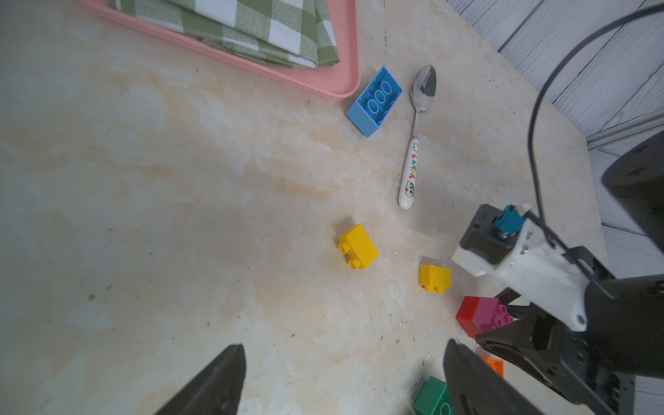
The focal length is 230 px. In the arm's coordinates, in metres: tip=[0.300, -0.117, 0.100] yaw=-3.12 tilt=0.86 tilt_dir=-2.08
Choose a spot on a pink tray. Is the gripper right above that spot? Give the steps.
Pink tray: pixel (334, 89)
Going straight down, the gripper lands at: (277, 321)
Gap right in the image ≈ 0.041 m
Gap up in the image ≈ 0.199 m
Image right, in the arm's axes = (cos(yaw), sin(yaw)) = (cos(-3.12), sin(-3.12)) = (-1.000, -0.022)
Image up, in the arm's axes = (-sin(yaw), cos(yaw)) = (0.022, -1.000)
Move = gap right × image right + gap up × image up = 0.041 × (-1.000, -0.022) + 0.199 × (0.022, -1.000) = (-0.037, -0.200) m
New position = tip + move = (0.300, -0.117) + (-0.037, -0.200) = (0.263, -0.317) m
Length of the move = √((-0.037)² + (-0.200)²) = 0.203 m
Lined up (within 0.02 m)? 0.203 ≥ 0.02, so no
